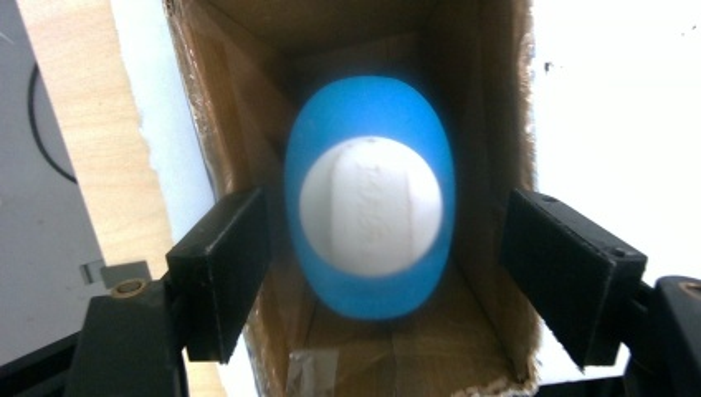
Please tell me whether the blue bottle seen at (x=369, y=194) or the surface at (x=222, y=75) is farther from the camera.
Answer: The surface at (x=222, y=75)
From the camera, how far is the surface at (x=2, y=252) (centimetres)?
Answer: 104.3 cm
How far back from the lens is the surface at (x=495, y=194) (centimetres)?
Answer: 13.1 cm
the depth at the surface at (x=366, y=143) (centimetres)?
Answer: 7.4 cm
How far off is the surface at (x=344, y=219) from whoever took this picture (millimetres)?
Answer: 76 mm
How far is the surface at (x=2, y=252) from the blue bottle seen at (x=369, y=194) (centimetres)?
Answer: 141.7 cm
